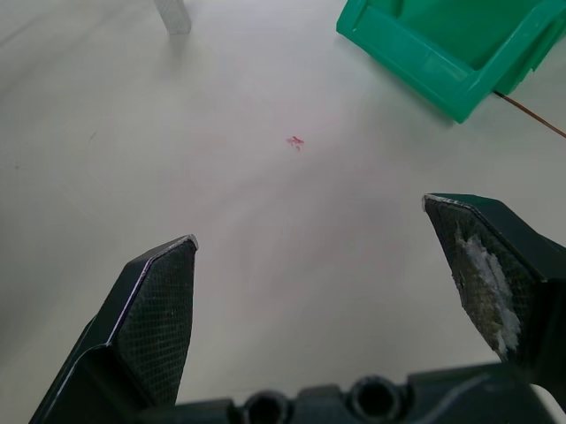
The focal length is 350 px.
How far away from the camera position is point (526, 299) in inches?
2.40

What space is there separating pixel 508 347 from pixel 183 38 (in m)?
0.320

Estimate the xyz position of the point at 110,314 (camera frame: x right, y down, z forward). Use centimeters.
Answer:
(-3.2, 1.9, 6.5)

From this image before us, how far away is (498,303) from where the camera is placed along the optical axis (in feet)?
0.227

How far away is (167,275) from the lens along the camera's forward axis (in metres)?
0.083

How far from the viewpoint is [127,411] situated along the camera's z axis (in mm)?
64

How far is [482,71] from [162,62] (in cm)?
23.9

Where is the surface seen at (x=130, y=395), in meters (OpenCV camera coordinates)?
(-0.028, 0.035, 0.065)

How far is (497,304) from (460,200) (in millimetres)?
25

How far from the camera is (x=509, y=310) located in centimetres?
6.6

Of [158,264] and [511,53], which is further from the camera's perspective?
[511,53]

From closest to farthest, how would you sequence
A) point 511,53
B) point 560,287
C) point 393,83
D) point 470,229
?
1. point 560,287
2. point 470,229
3. point 511,53
4. point 393,83

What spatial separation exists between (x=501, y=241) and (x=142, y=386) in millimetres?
74

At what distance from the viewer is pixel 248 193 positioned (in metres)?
0.227

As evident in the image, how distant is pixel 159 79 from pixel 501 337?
29.3 centimetres

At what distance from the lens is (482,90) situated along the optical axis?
0.195m

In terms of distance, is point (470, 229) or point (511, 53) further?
point (511, 53)

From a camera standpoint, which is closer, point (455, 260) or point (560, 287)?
point (560, 287)

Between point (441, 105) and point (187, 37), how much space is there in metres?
0.218

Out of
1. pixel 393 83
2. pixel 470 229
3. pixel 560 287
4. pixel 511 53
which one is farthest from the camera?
pixel 393 83

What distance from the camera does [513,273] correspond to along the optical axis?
0.063 metres

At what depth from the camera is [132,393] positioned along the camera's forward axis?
0.065 m

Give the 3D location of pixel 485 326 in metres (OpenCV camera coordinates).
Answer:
(0.045, 0.025, 0.075)
